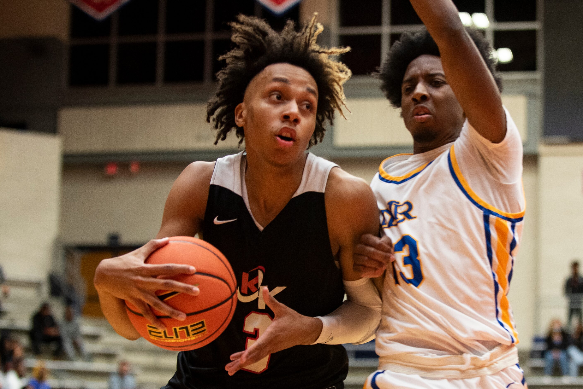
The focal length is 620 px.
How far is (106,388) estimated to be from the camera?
10.8 m

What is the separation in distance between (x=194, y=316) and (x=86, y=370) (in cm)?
963

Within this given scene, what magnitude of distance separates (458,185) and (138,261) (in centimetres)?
136

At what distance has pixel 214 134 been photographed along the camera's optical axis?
14.5 metres

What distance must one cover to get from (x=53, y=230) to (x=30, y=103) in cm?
327

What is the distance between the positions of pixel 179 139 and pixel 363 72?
459cm

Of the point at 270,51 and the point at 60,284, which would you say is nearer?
the point at 270,51

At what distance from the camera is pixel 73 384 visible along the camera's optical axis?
34.4ft

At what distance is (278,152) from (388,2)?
1265 cm

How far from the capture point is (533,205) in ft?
43.4

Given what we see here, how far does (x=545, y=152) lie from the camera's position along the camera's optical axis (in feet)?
42.8

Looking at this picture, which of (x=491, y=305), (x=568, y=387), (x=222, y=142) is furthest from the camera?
(x=222, y=142)

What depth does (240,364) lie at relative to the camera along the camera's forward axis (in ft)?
7.95

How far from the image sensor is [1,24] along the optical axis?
1541 centimetres

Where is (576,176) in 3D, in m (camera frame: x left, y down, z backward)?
(-5.89, -0.37, -12.82)

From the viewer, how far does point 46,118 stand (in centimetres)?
1512

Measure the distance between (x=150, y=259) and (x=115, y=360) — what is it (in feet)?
34.6

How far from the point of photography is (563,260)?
1263 centimetres

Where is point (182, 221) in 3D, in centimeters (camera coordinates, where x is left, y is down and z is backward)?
(52, 13, -295)

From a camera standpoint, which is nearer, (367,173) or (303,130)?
(303,130)

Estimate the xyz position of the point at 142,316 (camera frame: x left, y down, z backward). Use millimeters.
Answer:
(602, 493, -2516)

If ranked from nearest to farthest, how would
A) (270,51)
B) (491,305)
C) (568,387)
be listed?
(491,305) → (270,51) → (568,387)

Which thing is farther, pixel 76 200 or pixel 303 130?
pixel 76 200
